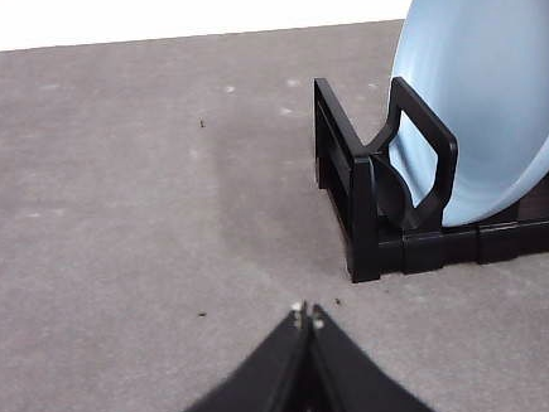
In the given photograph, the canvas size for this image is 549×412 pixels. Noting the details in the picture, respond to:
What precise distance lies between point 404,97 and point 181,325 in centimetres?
19.4

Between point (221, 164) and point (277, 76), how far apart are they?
0.621ft

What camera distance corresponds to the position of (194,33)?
74.0cm

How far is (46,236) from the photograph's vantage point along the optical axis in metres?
0.373

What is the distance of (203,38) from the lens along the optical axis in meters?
0.720

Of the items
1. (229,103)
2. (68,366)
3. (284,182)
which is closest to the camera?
(68,366)

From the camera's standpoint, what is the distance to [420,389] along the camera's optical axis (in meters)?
0.253

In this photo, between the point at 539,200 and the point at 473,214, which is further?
the point at 539,200

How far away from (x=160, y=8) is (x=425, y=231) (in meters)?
0.529

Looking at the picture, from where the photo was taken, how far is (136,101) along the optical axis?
1.829 ft

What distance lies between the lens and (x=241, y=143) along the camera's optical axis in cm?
47.1

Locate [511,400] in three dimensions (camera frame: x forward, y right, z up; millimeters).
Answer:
(245, 103, -85)

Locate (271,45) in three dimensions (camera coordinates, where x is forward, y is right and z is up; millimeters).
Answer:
(681, -3, 190)

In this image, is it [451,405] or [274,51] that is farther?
[274,51]

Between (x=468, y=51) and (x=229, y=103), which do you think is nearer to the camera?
(x=468, y=51)

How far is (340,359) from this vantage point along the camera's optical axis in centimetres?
9.9

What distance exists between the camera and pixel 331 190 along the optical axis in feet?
1.268

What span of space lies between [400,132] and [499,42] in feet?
0.285

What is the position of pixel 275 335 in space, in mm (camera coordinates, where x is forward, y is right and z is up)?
(111, 0, -25)

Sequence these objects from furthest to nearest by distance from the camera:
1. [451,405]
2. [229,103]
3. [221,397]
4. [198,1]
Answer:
[198,1], [229,103], [451,405], [221,397]

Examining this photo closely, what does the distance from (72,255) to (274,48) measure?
401 millimetres

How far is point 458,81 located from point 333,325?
293 mm

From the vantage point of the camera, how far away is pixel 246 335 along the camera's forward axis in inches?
11.34
